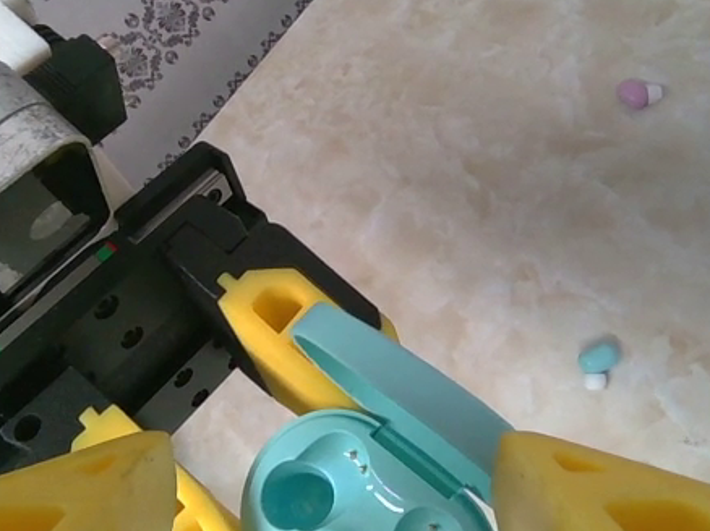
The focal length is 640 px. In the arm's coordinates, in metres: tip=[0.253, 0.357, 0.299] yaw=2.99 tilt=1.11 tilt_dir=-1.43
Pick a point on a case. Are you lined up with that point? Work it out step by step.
Case: pixel (381, 523)
Spot straight below the gripper: (435, 500)
Offset right in the picture ~ -0.011 m
Offset up in the picture ~ -0.004 m
Picture right, in the arm's axes = (cos(yaw), sin(yaw)) = (cos(2.99), sin(2.99)) = (-0.989, 0.151)
Picture up, in the arm's axes = (-sin(yaw), cos(yaw)) = (-0.151, -0.989)
Move = offset right * picture right + offset up * picture up = -0.011 * (-0.989, 0.151) + (-0.004) * (-0.151, -0.989) = (0.011, 0.002) m
New position = tip + move = (0.253, 0.357) + (0.011, 0.002) = (0.264, 0.359) m
Length of the move = sqrt(0.011**2 + 0.002**2) = 0.011 m
Lined up (within 0.02 m)? 0.011 < 0.02, so yes
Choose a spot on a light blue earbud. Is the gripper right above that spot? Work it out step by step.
Light blue earbud: pixel (598, 356)
Spot straight below the gripper: (435, 500)
Offset right in the picture ~ 0.008 m
Offset up in the picture ~ 0.105 m
Picture right, in the arm's axes = (cos(yaw), sin(yaw)) = (cos(2.99), sin(2.99)) = (-0.989, 0.151)
Picture up, in the arm's axes = (-sin(yaw), cos(yaw)) = (-0.151, -0.989)
Move = offset right * picture right + offset up * picture up = 0.008 * (-0.989, 0.151) + 0.105 * (-0.151, -0.989) = (-0.024, -0.103) m
New position = tip + move = (0.253, 0.357) + (-0.024, -0.103) = (0.229, 0.254) m
Length of the move = sqrt((-0.024)**2 + (-0.103)**2) = 0.106 m
Lined up (within 0.02 m)? 0.106 >= 0.02, so no
